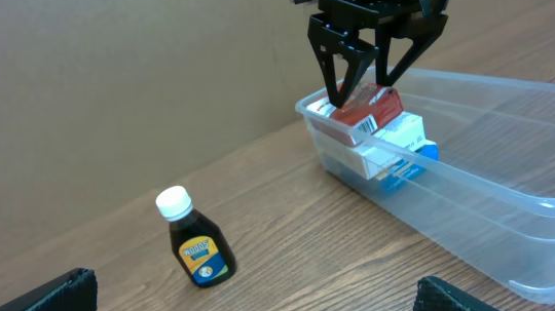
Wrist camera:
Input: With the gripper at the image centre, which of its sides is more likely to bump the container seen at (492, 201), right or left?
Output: Right.
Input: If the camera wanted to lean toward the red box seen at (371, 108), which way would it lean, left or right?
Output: Right.
